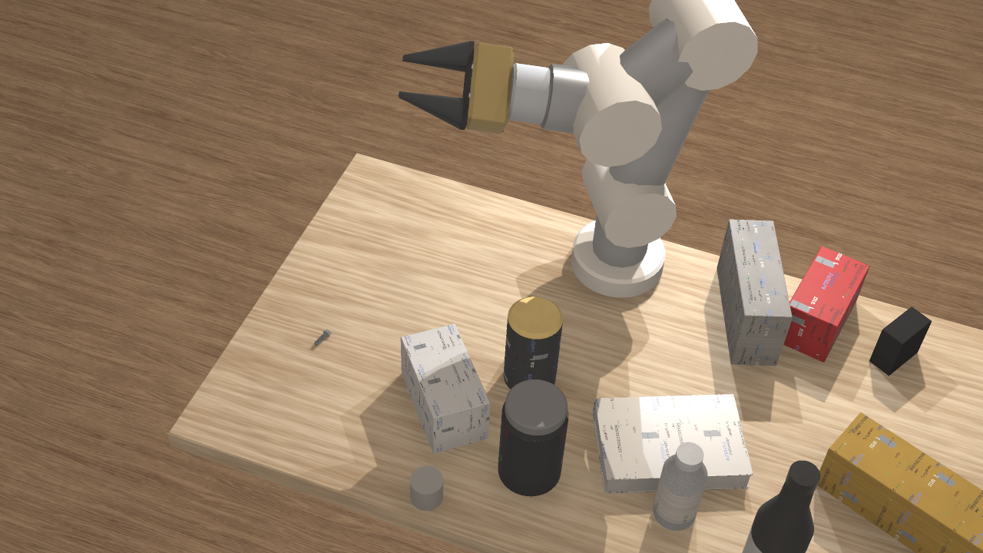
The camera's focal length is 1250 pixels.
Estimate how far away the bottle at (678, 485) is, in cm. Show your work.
True size ≈ 4.8 cm
Edge pixels: (660, 480), (702, 492)
Size in the image = √((702 - 660)² + (492 - 480)²) = 44 px
Distance = focal length · true size / size in the image = 1250 · 4.8 / 44 = 136.4 cm
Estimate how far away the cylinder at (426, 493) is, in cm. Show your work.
True size ≈ 4.9 cm
Edge pixels: (426, 466), (426, 510)
Size in the image = 510 - 466 = 44 px
Distance = focal length · true size / size in the image = 1250 · 4.9 / 44 = 139.2 cm
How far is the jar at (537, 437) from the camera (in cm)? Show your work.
True size ≈ 7.2 cm
Edge pixels: (500, 435), (564, 440)
Size in the image = √((564 - 500)² + (440 - 435)²) = 64 px
Distance = focal length · true size / size in the image = 1250 · 7.2 / 64 = 140.6 cm
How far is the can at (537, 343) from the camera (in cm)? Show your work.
True size ≈ 6.3 cm
Edge pixels: (506, 341), (559, 345)
Size in the image = √((559 - 506)² + (345 - 341)²) = 53 px
Distance = focal length · true size / size in the image = 1250 · 6.3 / 53 = 148.6 cm
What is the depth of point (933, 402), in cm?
156.7
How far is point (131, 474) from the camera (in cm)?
222.4
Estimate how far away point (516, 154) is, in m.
2.84
